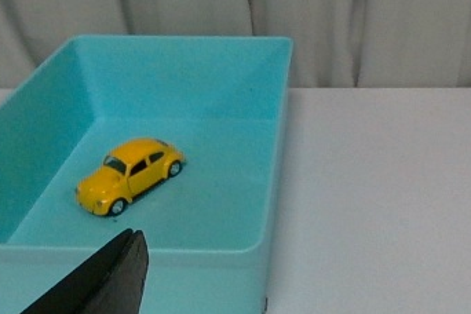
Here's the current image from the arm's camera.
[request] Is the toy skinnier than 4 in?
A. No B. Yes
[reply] B
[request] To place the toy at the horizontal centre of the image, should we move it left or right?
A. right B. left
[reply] A
